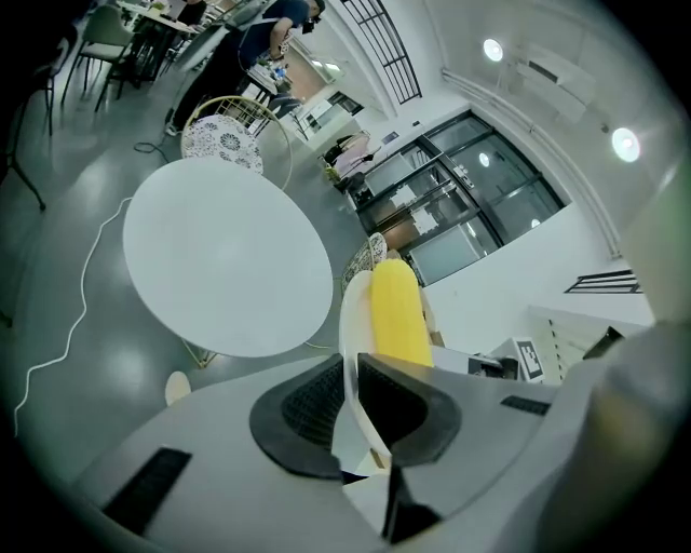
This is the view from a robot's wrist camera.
The table at pixel <221, 254> — depth, in metres? Just the number. Answer: 0.24
Pick the nearer of the corn at pixel <396, 313> and point <430, 217>. Answer: corn at pixel <396, 313>
point <254, 216> or point <383, 150> nearer to camera Answer: point <254, 216>
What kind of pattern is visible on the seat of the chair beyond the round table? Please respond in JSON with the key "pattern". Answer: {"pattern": "a dark and white floral or lace-like pattern"}
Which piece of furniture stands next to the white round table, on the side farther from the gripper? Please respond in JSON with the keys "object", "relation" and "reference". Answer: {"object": "chair with a gold-coloured wire frame", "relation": "next to", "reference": "white round table"}
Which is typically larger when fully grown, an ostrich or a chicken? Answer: An ostrich is typically much larger than a chicken.
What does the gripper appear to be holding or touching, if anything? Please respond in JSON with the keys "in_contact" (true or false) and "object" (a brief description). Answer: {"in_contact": true, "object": "a pale, curved, thin-edged object, possibly a plate or dish"}
